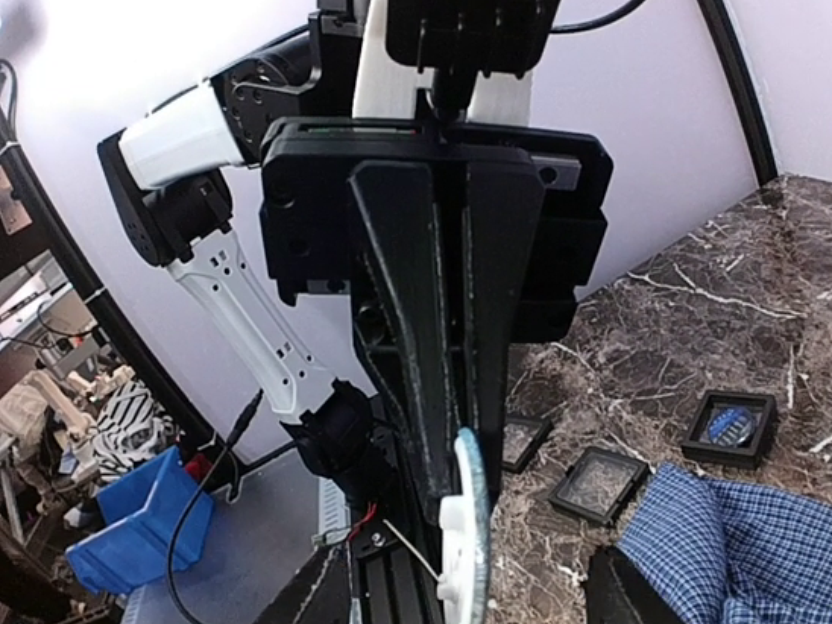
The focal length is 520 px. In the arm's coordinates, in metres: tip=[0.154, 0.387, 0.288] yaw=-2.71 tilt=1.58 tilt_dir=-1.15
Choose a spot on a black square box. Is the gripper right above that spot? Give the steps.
Black square box: at (734, 424)
Going straight down, the gripper lands at: (470, 571)
Offset right in the picture ≈ 0.132 m
Offset up in the picture ≈ 0.253 m
Picture right, in the arm's axes = (cos(yaw), sin(yaw)) = (cos(-2.71), sin(-2.71)) = (-0.908, -0.418)
Picture up, in the arm's axes = (-sin(yaw), cos(yaw)) = (0.418, -0.908)
Move = offset right * picture right + offset up * picture up = 0.132 * (-0.908, -0.418) + 0.253 * (0.418, -0.908) = (-0.014, -0.285) m
Target = tip + move = (0.154, 0.387) + (-0.014, -0.285) = (0.140, 0.102) m
Length of the move = sqrt((-0.014)^2 + (-0.285)^2) = 0.285 m
Lined up (within 0.02 m)? 0.285 >= 0.02, so no
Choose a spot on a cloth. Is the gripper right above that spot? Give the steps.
Cloth: at (797, 583)
Going straight down, the gripper lands at: (470, 571)
Offset right in the picture ≈ 0.118 m
Offset up in the picture ≈ 0.100 m, ignoring height (the point only appears below the landing spot because of the viewpoint)
Picture right, in the arm's axes = (cos(yaw), sin(yaw)) = (cos(-2.71), sin(-2.71)) = (-0.908, -0.418)
Picture up, in the arm's axes = (-sin(yaw), cos(yaw)) = (0.418, -0.908)
Move = offset right * picture right + offset up * picture up = 0.118 * (-0.908, -0.418) + 0.100 * (0.418, -0.908) = (-0.065, -0.140) m
Target = tip + move = (0.154, 0.387) + (-0.065, -0.140) = (0.089, 0.247) m
Length of the move = sqrt((-0.065)^2 + (-0.140)^2) = 0.154 m
Lined up (within 0.02 m)? 0.154 >= 0.02, so no
